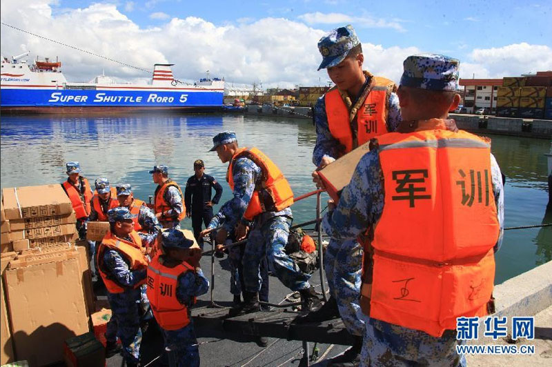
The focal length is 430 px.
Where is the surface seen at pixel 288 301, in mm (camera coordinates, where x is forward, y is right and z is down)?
(5680, 168, 1549)

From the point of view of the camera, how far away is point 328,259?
3.19 m

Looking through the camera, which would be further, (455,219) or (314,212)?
(314,212)

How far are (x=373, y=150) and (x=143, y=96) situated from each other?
68835mm

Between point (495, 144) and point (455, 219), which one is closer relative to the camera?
point (455, 219)

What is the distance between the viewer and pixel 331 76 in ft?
9.91

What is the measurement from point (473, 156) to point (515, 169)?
27680mm

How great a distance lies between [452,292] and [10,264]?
4177 mm

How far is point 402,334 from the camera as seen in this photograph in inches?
76.5

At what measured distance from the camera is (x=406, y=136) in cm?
181

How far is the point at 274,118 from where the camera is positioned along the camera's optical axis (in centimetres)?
6656

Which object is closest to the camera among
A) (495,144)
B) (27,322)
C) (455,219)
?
(455,219)

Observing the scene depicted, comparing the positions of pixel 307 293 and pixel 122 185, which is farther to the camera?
pixel 122 185

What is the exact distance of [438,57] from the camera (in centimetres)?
191

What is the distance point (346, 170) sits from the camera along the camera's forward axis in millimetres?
2350

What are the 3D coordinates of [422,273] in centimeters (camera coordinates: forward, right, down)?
(178, 60, 37)

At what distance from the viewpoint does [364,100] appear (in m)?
3.00

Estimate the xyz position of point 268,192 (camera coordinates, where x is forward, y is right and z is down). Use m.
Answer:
(4.37, -0.08, 0.09)

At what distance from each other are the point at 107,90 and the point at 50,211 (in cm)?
6429

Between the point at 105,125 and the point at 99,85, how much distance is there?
14741mm

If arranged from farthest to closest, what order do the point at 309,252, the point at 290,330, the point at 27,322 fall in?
the point at 309,252
the point at 27,322
the point at 290,330

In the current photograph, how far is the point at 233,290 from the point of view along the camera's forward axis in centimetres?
543

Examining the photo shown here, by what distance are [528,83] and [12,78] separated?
6180 centimetres
